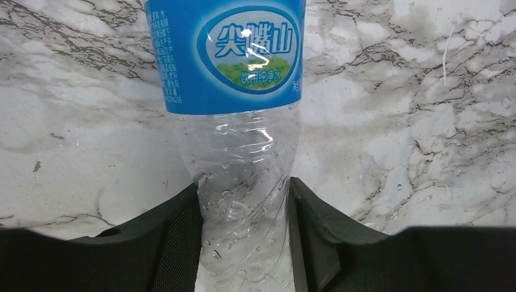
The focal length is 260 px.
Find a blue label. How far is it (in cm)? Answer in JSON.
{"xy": [228, 42], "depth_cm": 8.7}
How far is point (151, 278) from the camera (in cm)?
6.8
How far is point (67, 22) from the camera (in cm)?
12.2
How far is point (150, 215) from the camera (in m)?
0.091
